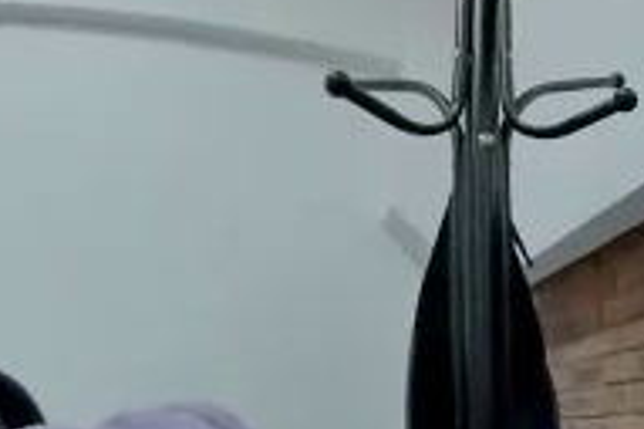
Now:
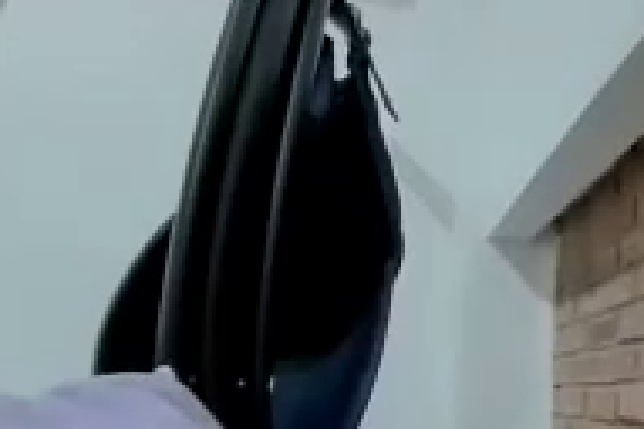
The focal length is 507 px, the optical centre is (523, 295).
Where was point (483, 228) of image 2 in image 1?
hidden
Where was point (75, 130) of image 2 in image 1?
[77, 186]
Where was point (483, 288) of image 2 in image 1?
hidden
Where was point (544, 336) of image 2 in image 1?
hidden
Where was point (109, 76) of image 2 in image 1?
[109, 133]
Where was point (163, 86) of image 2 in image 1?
[165, 146]
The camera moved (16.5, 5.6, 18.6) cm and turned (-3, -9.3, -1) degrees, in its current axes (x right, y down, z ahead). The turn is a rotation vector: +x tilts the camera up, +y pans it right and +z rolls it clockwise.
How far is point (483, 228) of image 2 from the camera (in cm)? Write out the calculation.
Match in image 1: hidden, so can't triangulate
Estimated depth ≈ 105.3 cm
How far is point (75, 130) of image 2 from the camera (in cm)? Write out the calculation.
Match in image 1: (77, 186)
Lens distortion: too large to triangulate
Estimated depth ≈ 95.9 cm
